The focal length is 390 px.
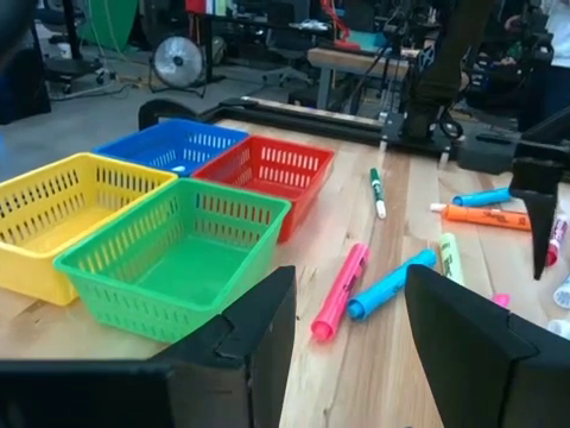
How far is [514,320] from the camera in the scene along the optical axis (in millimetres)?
68

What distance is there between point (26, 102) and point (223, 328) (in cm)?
377.3

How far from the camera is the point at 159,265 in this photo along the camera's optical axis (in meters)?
0.344

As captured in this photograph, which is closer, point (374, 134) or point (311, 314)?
point (311, 314)

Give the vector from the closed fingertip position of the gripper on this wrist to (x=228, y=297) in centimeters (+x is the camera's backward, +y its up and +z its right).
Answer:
(-13.6, -3.2, -5.5)

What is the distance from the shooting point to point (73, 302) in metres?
0.301

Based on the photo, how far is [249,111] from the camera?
0.767 metres

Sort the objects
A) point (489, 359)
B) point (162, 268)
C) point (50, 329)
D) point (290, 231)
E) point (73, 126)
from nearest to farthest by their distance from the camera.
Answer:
1. point (489, 359)
2. point (50, 329)
3. point (162, 268)
4. point (290, 231)
5. point (73, 126)

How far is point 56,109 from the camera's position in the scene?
3417mm

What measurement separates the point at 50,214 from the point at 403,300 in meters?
0.332

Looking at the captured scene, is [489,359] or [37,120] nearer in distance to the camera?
[489,359]

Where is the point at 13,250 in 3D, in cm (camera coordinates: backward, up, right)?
(-25.9, -2.3, -17.2)

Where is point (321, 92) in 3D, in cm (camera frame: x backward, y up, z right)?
(-198.9, 63.0, 19.0)

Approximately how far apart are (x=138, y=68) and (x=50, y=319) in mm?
5009

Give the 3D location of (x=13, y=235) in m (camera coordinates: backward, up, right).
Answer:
(-0.345, -0.019, -0.229)

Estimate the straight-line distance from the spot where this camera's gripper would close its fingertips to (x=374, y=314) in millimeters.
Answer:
216

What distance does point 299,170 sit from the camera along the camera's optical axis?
1.609 feet

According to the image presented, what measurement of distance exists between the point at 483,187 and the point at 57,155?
8.989 ft

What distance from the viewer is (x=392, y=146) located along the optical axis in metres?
0.681

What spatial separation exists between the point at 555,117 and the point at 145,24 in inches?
199.93

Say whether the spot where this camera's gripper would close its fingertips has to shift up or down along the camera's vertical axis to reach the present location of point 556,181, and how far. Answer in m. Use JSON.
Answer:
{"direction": "up", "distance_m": 0.040}

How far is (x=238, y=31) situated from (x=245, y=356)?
5.303 meters

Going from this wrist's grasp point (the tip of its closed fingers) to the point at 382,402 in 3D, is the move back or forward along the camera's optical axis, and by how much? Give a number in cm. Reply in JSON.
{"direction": "forward", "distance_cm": 13.0}

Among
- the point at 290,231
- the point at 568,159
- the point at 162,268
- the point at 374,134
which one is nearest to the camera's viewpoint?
the point at 568,159

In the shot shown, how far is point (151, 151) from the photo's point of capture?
496 millimetres

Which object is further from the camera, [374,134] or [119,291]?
[374,134]

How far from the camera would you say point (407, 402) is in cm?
23.8
